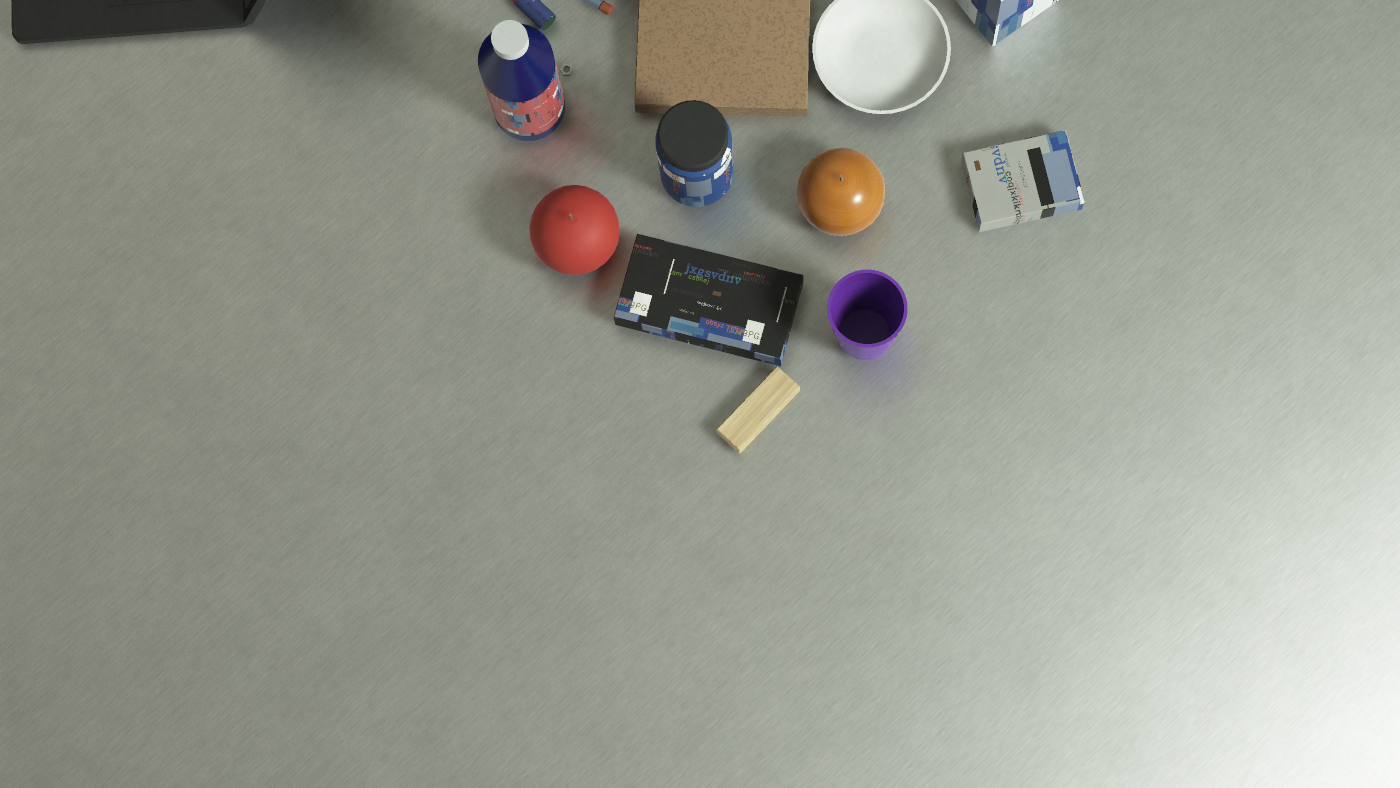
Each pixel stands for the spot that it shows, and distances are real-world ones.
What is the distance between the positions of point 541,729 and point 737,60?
0.605 m

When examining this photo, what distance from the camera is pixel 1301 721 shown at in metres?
2.433

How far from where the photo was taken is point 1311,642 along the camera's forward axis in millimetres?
2447

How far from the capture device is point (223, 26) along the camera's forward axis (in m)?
2.591

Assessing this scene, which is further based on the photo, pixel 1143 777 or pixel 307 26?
pixel 307 26

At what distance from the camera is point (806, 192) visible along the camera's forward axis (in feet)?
8.163

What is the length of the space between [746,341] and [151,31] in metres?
0.603

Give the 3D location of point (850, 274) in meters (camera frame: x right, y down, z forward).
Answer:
(0.126, -0.100, 2.439)

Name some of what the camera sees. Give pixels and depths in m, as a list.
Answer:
- cup (866, 312): 2.518 m
- block (758, 409): 2.488 m

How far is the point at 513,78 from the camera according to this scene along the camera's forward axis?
2.429 m

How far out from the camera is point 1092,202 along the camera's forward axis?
253.7cm

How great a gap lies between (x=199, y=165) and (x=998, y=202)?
2.299ft

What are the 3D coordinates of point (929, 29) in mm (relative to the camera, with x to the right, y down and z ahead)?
(201, -320, 2562)

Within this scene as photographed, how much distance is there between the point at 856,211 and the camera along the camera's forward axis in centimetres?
248.0

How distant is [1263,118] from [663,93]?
0.524 meters

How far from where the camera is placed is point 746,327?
2494 millimetres
